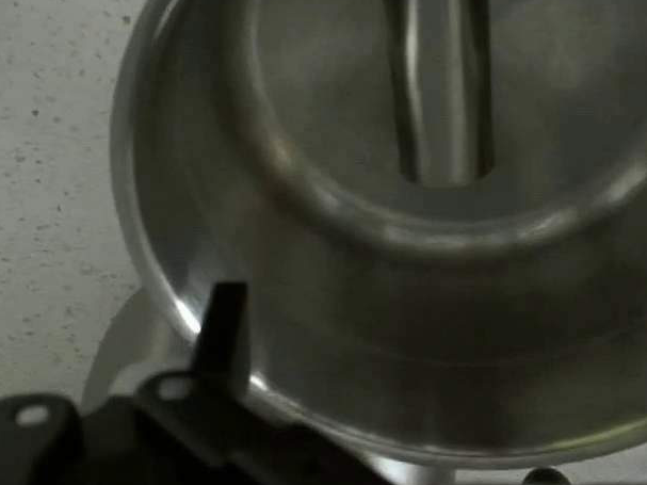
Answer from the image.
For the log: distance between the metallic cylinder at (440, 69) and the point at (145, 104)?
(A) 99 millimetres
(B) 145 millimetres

A

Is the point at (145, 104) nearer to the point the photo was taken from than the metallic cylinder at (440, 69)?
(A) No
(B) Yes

B

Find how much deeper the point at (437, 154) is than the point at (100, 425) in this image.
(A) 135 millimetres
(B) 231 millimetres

A

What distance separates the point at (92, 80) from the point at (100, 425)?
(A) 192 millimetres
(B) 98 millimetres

A

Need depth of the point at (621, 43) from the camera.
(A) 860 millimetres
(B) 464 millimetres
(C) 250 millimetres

C

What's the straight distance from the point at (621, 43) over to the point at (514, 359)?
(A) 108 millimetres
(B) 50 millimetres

A

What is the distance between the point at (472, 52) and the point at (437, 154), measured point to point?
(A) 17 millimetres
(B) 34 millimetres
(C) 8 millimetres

B

